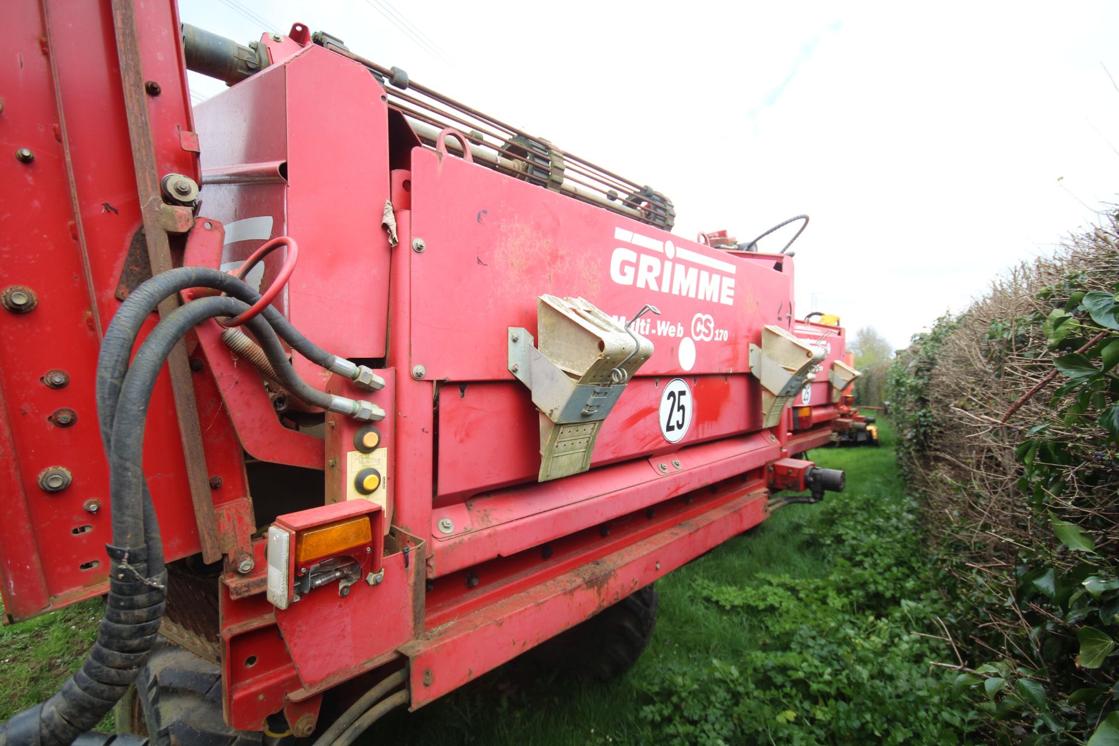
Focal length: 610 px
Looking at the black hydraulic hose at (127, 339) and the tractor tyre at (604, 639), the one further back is the tractor tyre.
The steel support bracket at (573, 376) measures 0.28m across.
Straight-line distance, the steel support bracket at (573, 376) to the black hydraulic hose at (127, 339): 0.85m.
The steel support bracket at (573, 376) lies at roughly 1.41m from the camera.
